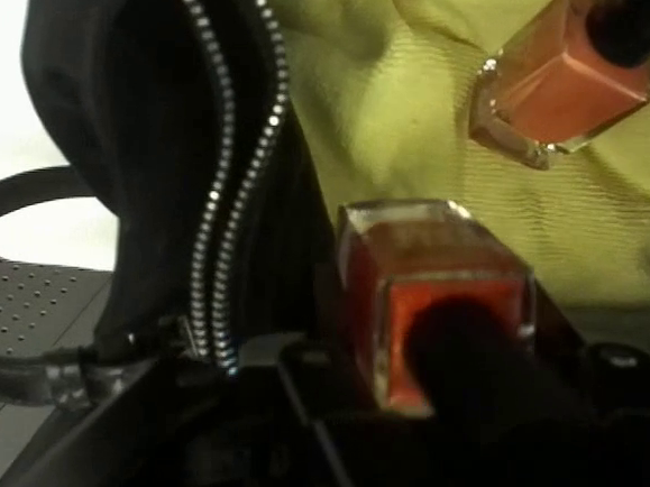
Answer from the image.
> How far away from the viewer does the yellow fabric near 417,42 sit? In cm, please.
Looking through the camera, the yellow fabric near 417,42 is about 23.0 cm away.
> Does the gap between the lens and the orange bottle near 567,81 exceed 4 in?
Yes
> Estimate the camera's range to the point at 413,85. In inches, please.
The range from the camera to the point at 413,85 is 9.1 in.
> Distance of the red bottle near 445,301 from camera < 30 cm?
Yes
